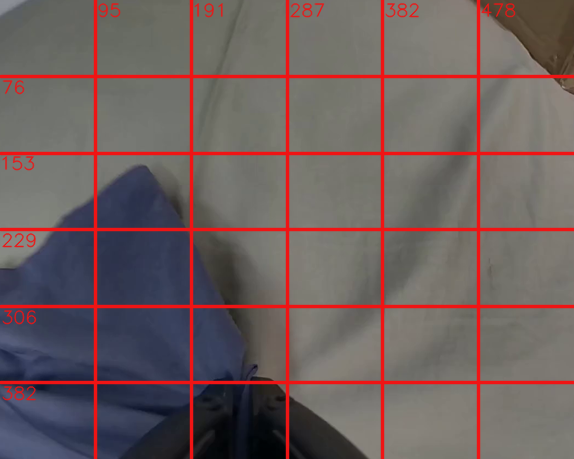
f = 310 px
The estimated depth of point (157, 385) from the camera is 120mm.
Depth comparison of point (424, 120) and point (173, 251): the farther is point (424, 120).
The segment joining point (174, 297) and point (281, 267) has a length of 53mm.
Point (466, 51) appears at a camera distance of 247mm.
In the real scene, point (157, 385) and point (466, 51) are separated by 367mm, point to point.
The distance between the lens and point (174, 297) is 133mm.
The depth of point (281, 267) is 148mm.
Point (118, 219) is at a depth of 151mm.
